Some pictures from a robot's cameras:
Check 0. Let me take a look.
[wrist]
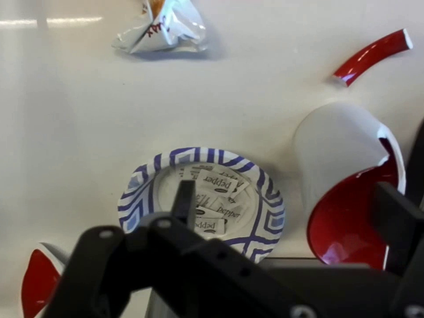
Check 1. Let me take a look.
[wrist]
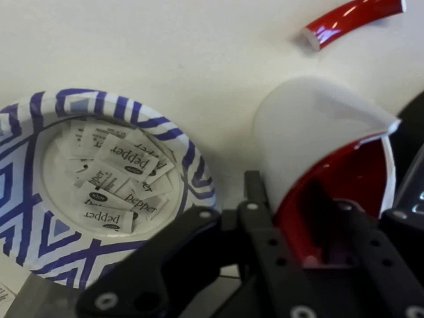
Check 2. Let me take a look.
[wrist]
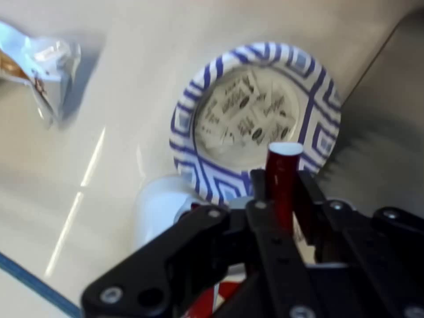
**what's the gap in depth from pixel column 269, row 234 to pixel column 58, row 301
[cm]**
Relative to the camera, pixel column 58, row 301 is deeper than pixel column 269, row 234 by 13.7 cm.

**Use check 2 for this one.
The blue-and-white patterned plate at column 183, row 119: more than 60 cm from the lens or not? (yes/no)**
No

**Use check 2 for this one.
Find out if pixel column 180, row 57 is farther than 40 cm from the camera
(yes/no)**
No

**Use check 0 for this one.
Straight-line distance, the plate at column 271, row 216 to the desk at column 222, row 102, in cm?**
The segment joining the plate at column 271, row 216 and the desk at column 222, row 102 has a length of 11.1 cm.

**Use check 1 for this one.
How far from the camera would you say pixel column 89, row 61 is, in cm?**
From where the picture was taken, pixel column 89, row 61 is about 19.9 cm away.

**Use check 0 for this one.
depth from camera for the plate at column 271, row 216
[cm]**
The distance between the lens and the plate at column 271, row 216 is 29.1 cm.

